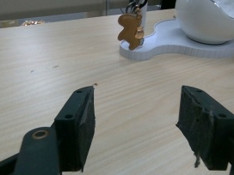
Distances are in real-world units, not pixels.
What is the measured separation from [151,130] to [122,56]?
0.157m

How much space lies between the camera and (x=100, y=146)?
0.555 feet

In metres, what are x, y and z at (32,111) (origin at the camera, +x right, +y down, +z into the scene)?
(-0.090, 0.026, 0.201)

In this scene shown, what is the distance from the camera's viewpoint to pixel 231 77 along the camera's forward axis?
269 mm

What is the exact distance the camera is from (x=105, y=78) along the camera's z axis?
0.840ft

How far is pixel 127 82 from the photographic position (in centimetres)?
25.0

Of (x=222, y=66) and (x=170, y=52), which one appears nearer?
(x=222, y=66)

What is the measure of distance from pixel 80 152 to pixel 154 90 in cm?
17.8

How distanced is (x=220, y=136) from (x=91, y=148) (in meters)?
0.121

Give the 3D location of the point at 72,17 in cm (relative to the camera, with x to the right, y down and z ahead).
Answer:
(-39.6, -63.0, 168.4)

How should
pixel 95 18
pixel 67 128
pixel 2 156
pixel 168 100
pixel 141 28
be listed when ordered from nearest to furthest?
pixel 67 128, pixel 2 156, pixel 168 100, pixel 141 28, pixel 95 18

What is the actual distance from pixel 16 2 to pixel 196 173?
158.9cm

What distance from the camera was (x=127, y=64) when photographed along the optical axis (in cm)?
28.8

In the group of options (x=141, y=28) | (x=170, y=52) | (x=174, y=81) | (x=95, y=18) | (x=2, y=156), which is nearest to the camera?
(x=2, y=156)

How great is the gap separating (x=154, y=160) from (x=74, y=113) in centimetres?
11.2

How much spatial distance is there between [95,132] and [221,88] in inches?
7.08

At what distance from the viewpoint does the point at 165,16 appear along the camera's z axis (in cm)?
50.3

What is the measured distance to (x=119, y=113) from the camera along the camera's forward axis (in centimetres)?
20.3

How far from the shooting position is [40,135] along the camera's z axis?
6.8 centimetres

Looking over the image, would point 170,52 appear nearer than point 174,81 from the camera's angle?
No

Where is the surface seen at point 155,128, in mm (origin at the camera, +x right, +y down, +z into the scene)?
(39, 41, 188)

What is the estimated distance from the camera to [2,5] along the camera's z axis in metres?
1.329

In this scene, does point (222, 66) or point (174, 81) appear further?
point (222, 66)
